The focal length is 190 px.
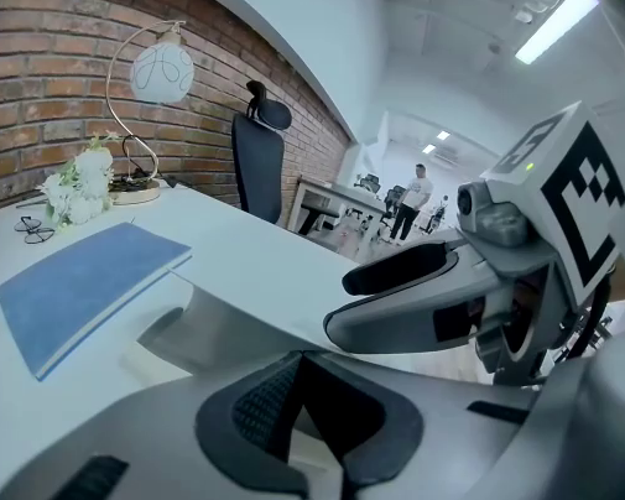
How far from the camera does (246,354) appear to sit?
5.45 inches

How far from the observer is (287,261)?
11.47 inches

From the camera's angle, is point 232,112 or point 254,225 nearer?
point 254,225

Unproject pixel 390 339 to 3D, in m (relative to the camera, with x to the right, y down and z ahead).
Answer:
(0.039, 0.044, 0.084)

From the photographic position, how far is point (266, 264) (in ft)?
0.875

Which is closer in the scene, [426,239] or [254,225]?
[426,239]

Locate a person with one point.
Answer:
(416, 187)

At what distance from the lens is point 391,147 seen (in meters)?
4.512

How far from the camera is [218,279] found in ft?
0.668

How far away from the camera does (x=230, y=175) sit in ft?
2.907

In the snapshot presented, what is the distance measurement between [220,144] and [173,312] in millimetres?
858

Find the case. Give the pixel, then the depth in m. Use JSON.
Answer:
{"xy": [194, 321], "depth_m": 0.143}

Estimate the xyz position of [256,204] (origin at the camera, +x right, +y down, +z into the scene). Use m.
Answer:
(-0.236, -0.196, 0.771)

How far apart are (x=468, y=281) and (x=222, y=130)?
96.6 cm

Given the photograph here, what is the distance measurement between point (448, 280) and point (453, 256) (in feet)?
0.097

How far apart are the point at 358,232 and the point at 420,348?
3.515 meters

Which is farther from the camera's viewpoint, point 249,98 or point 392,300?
point 249,98

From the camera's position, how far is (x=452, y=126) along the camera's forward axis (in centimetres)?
207.7

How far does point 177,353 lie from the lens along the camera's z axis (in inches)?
4.38
